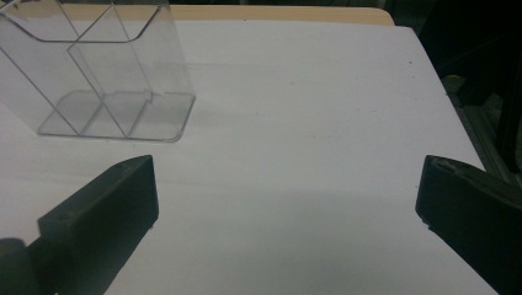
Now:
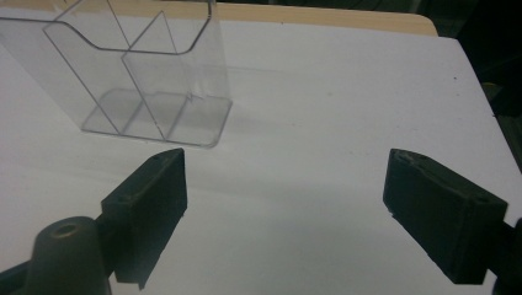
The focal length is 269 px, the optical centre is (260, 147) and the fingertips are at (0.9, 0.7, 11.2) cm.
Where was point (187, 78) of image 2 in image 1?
[145, 75]
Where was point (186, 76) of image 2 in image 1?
[144, 74]
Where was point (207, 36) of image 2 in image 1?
[158, 25]
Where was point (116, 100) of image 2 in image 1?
[73, 102]
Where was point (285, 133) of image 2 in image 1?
[248, 123]
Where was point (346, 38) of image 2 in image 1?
[307, 31]
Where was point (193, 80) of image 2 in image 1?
[152, 77]
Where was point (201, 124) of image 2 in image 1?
[163, 120]
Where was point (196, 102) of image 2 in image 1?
[157, 99]
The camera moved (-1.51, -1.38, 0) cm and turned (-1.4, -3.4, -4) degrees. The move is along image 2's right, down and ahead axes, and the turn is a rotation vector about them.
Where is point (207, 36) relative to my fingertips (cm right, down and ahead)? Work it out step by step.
In image 1: (158, 25)
Lens distortion: small
With the camera's turn undone = (158, 25) rotated by (1.4, 3.4, 4) degrees = (184, 13)
Disparity in x = 184 - 207 = -23 px
Pixels from centre = 184 - 260 = -76 px
Depth = (focal length × move right - pixels from centre × move ahead) / disparity = (269 × (-1.51) - (-76) × 0) / (-23) = (-406.19 - 0) / (-23) = -406.19 / (-23) = 17.7 cm
Right of the camera = (x - centre x) × depth / focal length = (207 - 260) × 17.7 / 269 = -3.5 cm
Down from the camera = (y - centre y) × depth / focal length = (36 - 147) × 17.7 / 269 = -7.3 cm
From the fingertips = (right, down, depth) - fingertips = (-3.5, -7.3, 17.7) - (0.9, 0.7, 11.2) = (-4.4, -8.0, 6.5) cm
Would closing now pinch that exact spot? no
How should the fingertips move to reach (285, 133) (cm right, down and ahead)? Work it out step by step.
In image 1: (248, 123)
Lens distortion: small
With the camera's turn undone = (248, 123) rotated by (1.4, 3.4, 4) degrees = (266, 116)
Disparity in x = 266 - 285 = -19 px
Pixels from centre = 266 - 260 = 6 px
Depth = (focal length × move right - pixels from centre × move ahead) / disparity = (269 × (-1.51) - 6 × 0) / (-19) = (-406.19 - 0) / (-19) = -406.19 / (-19) = 21.4 cm
Right of the camera = (x - centre x) × depth / focal length = (285 - 260) × 21.4 / 269 = 2.0 cm
Down from the camera = (y - centre y) × depth / focal length = (133 - 147) × 21.4 / 269 = -1.1 cm
From the fingertips = (right, down, depth) - fingertips = (2.0, -1.1, 21.4) - (0.9, 0.7, 11.2) = (1.1, -1.8, 10.2) cm
Would closing now pinch that exact spot? no
